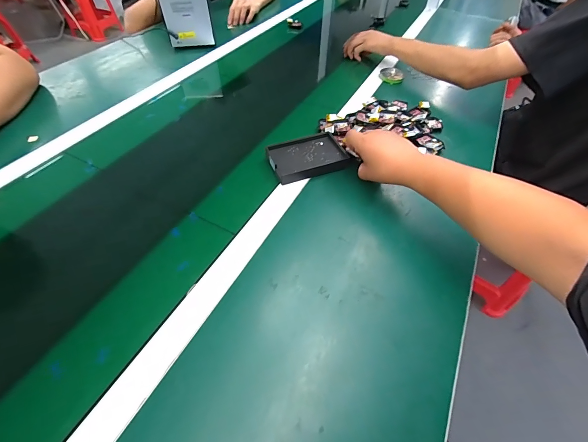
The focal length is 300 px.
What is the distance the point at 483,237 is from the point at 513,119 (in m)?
0.68

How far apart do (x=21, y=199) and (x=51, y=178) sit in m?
0.08

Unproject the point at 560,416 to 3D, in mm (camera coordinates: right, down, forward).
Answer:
(860, 630, 948)

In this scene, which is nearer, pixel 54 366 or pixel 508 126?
pixel 54 366

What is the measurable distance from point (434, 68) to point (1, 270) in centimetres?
117.8

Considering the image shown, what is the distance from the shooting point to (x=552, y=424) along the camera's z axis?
958 millimetres

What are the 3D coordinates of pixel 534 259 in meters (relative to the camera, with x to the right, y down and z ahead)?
(0.265, 0.042, 0.321)

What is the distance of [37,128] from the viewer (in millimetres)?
743

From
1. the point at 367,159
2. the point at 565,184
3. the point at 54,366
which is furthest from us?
the point at 565,184

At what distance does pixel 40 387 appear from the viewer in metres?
0.34

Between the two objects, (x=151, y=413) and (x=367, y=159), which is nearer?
(x=151, y=413)

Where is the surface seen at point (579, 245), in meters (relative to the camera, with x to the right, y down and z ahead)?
(0.281, 0.024, 0.286)

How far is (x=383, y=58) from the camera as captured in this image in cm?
87.7

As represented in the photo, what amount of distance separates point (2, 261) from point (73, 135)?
0.41m

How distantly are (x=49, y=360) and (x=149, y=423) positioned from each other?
0.488 ft

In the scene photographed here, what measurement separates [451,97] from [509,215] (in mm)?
588

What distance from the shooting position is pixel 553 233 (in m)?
0.30

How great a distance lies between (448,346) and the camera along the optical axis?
0.37 meters

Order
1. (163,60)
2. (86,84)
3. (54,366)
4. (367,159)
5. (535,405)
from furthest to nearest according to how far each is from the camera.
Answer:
(535,405)
(163,60)
(86,84)
(367,159)
(54,366)

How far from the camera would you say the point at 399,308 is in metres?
0.40

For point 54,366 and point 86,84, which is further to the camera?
point 86,84

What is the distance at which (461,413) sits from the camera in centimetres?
95.7

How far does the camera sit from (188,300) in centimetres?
49.9
